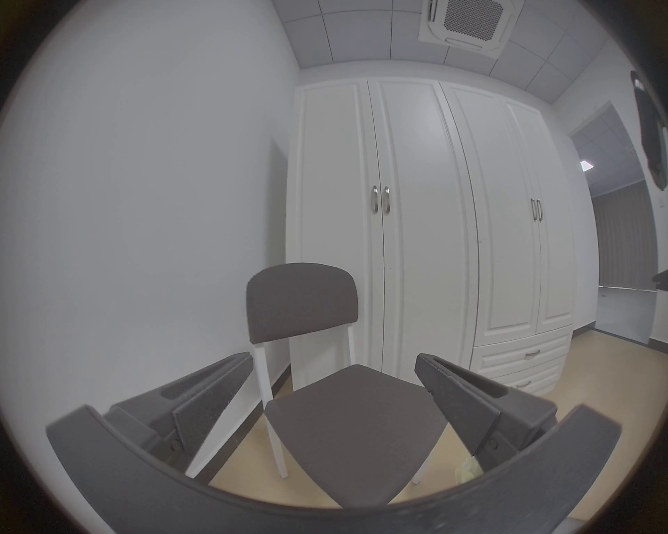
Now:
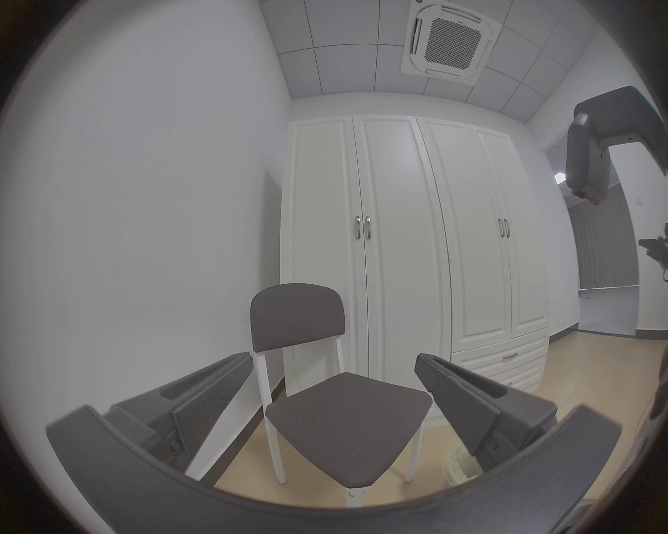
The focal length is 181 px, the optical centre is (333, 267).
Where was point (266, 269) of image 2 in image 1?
[274, 247]
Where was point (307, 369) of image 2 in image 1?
[315, 357]
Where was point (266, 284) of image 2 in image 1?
[269, 264]
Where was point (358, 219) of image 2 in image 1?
[375, 190]
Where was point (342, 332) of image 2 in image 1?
[355, 319]
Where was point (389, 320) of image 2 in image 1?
[408, 307]
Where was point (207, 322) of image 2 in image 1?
[205, 306]
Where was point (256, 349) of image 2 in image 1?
[253, 341]
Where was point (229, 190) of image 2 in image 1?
[229, 161]
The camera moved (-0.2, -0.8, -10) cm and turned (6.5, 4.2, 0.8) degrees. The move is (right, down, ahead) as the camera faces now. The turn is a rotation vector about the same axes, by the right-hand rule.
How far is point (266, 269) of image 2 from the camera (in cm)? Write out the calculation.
Same point in image 1: (274, 247)
Lens distortion: small
Corrected for the turn = (274, 247) rotated by (-6.5, -4.2, -0.8) degrees = (259, 268)
Parallax in x = 259 - 266 = -7 px, too small to triangulate
Depth: about 116.5 cm
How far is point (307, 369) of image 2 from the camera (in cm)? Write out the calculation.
Same point in image 1: (315, 357)
Lens distortion: too large to triangulate
Depth: about 76.5 cm
